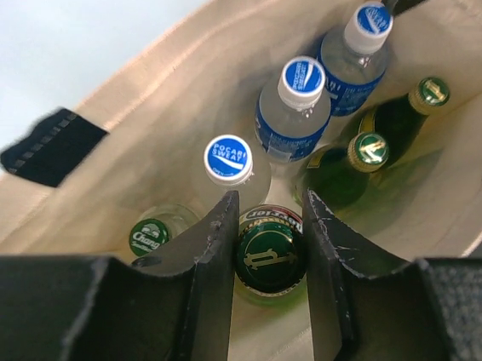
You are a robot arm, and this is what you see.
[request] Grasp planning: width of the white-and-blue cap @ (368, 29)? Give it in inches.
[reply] Around 1.1in, I'd say.
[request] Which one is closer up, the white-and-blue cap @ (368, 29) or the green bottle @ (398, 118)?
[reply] That's the white-and-blue cap.
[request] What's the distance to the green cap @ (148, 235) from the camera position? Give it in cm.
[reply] 22.5cm or so.
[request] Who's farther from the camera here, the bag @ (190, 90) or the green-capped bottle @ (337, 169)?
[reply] The green-capped bottle is further away.
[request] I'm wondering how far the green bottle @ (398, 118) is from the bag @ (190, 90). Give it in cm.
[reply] Best guess: 18.3cm.
